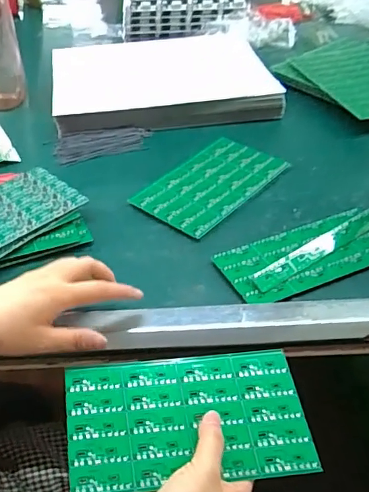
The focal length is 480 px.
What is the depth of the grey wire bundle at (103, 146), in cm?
66.5
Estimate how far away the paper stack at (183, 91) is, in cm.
76.1
